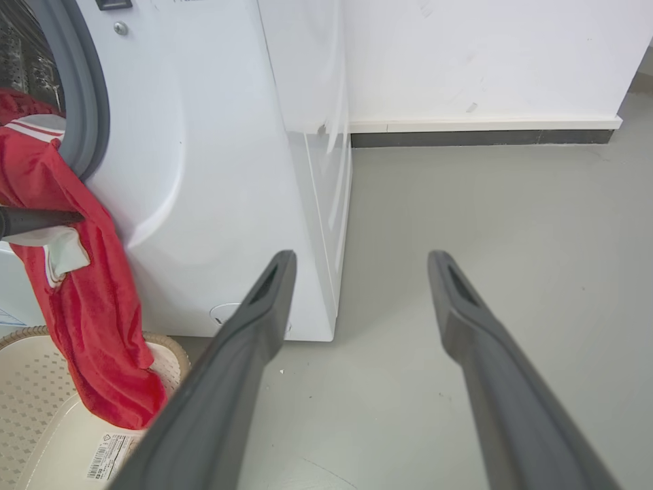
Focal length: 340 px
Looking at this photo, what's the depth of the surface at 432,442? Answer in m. Approx. 0.446 meters
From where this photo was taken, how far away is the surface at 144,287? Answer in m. Approx. 0.459 meters
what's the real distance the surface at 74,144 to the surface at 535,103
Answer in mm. Approx. 926 millimeters
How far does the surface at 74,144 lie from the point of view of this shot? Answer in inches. Approx. 12.4 inches
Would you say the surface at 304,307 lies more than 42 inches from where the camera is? No
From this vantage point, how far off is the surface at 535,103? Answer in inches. Approx. 30.9 inches
